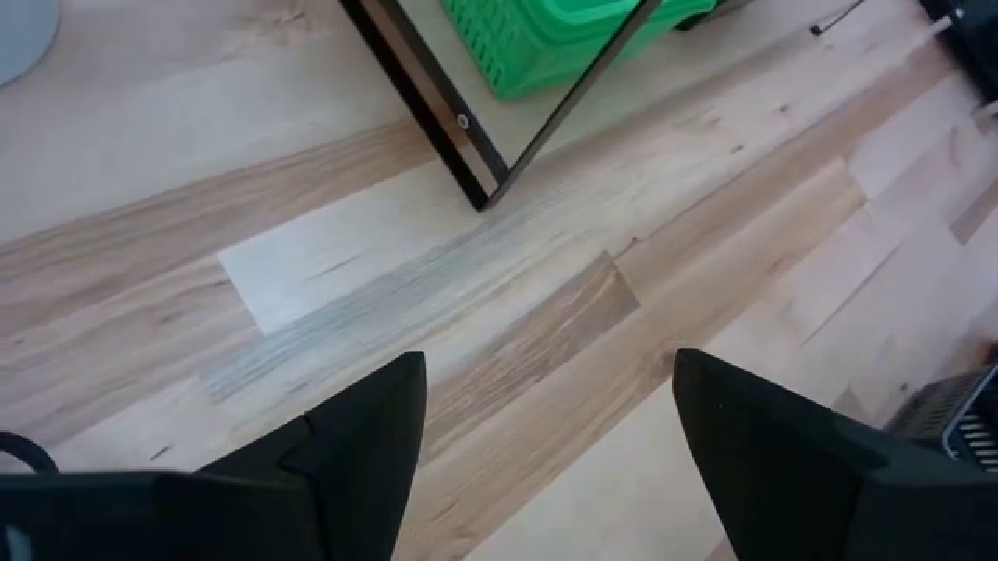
TCP to the black basket at pixel (947, 418) along tool axis (centimetres): 17.1
TCP to the green basket at pixel (535, 39) along tool axis (centimetres): 11.9
in-plane offset from the gripper's centerline to the black basket at pixel (947, 418) (centimetres; use signs: + is right and up): [26.7, -13.0]
vertical aim offset for the green basket at pixel (535, 39), gripper frame (centimetres; count up as positive): 7.8
